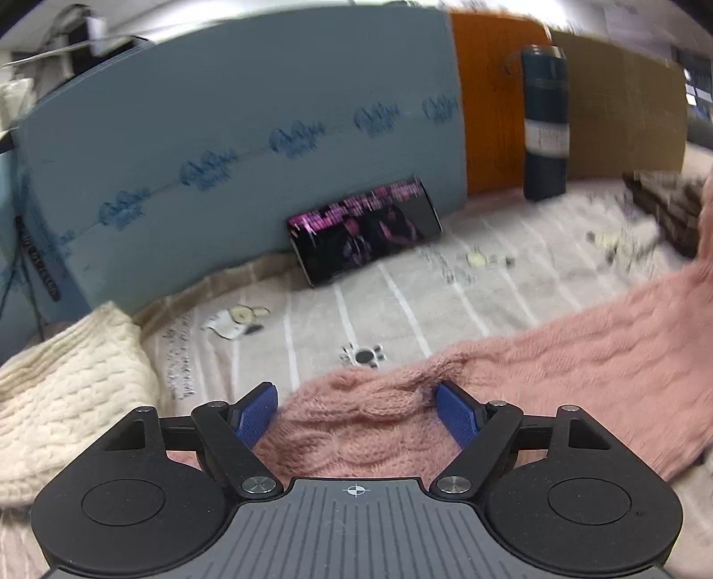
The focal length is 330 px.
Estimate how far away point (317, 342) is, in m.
0.25
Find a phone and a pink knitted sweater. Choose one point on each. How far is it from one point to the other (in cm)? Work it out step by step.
Phone: pixel (342, 236), depth ≈ 32.6 cm
Pink knitted sweater: pixel (632, 360), depth ≈ 16.5 cm
Offset in the image plane ≈ 22.6 cm
Depth offset = 32.6 - 16.5 = 16.1 cm
Total distance = √(offset in the image plane² + depth offset²) = √(22.6² + 16.1²) = 27.7 cm
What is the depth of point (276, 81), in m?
0.24
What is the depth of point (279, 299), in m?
0.30
